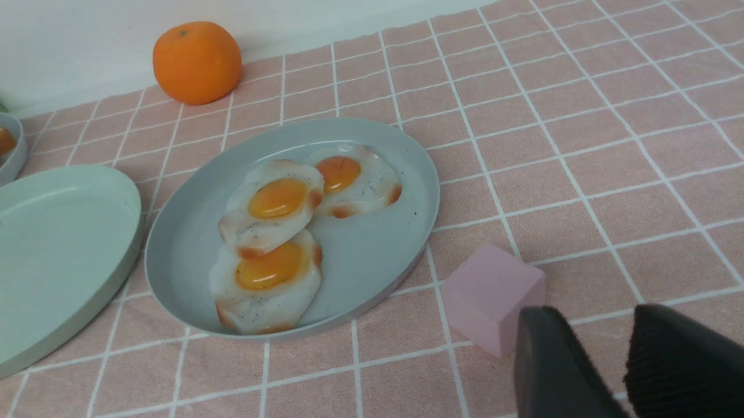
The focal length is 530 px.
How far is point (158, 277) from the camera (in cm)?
31.0
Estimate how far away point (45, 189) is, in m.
0.413
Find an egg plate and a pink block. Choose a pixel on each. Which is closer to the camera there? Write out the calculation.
Egg plate: at (372, 243), depth ≈ 31.0 cm
Pink block: at (492, 296), depth ≈ 22.2 cm
Comparison: 22.2 < 31.0
Answer: pink block
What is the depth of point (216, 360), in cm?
27.8
